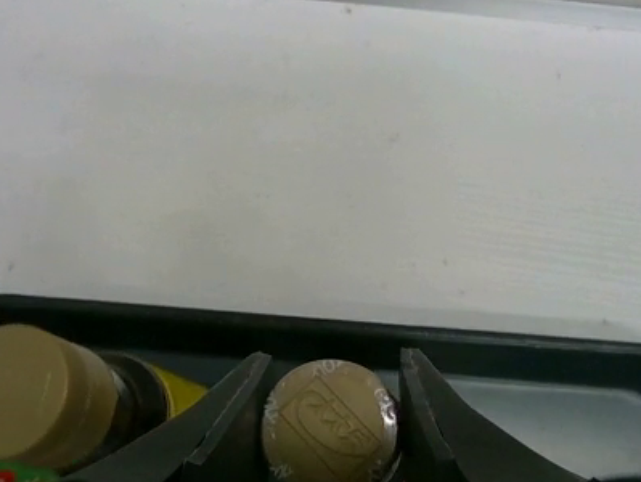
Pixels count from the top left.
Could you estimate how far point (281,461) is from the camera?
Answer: 11.2 centimetres.
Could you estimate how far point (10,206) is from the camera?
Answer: 32.3 centimetres.
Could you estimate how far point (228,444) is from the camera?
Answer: 9.5 centimetres.
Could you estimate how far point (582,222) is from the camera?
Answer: 29.4 centimetres.
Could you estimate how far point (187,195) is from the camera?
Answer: 31.7 centimetres.
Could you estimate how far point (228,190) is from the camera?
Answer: 31.6 centimetres.
